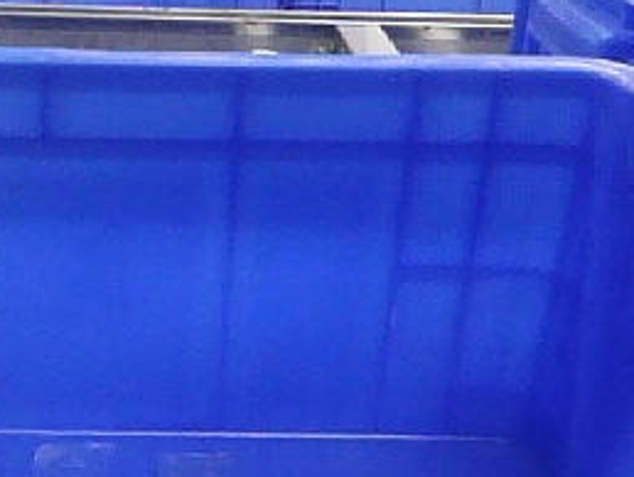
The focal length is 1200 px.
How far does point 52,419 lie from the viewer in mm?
453

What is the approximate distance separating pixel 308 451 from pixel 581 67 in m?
0.171

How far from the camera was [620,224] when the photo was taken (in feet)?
1.370

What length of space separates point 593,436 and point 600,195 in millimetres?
83

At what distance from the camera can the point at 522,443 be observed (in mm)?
473

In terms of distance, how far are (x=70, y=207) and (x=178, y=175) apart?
1.58 inches

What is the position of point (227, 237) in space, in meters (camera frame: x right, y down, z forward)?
(-0.032, 0.000, 0.430)

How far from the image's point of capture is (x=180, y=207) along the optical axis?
1.390 ft

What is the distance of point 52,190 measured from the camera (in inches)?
16.34

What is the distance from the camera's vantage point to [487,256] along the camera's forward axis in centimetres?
44.7

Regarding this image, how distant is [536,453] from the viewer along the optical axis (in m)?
0.467

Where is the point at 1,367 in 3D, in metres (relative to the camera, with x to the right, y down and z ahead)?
(-0.118, 0.048, 0.441)

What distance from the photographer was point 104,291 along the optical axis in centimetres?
43.3

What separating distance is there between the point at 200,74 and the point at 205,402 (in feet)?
0.423

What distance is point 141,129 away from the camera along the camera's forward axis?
410 mm

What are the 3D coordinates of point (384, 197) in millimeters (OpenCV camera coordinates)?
(24, -14, 432)

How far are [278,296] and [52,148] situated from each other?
0.325 feet
